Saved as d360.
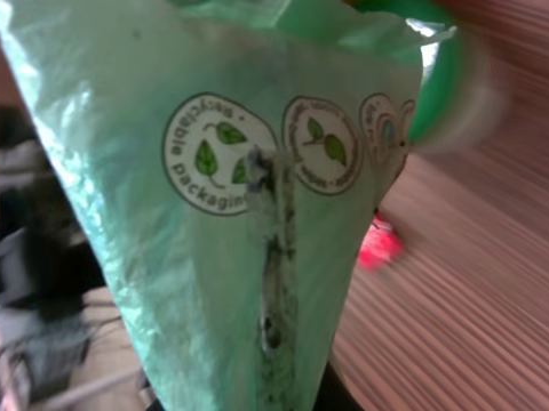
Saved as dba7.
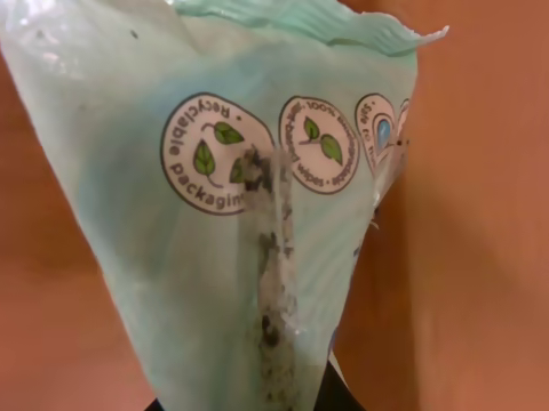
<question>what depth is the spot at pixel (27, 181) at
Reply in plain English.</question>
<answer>It's 0.119 m away.</answer>
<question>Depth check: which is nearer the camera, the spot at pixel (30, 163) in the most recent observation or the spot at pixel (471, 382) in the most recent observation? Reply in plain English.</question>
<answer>the spot at pixel (30, 163) in the most recent observation</answer>
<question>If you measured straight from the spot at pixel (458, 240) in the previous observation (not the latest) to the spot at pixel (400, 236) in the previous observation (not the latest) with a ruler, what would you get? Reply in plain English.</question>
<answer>0.035 m or so.</answer>
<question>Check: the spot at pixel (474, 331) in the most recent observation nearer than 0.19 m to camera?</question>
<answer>nope</answer>
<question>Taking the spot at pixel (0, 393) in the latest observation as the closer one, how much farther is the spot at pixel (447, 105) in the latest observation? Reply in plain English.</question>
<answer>Around 0.150 m, I think.</answer>
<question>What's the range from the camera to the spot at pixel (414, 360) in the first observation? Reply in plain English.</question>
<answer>Close to 0.249 m.</answer>
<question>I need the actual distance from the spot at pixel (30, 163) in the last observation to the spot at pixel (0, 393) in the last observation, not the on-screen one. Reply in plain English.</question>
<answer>About 0.074 m, straight-line.</answer>
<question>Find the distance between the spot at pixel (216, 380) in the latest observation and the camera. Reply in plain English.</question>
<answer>Depth: 0.064 m.</answer>
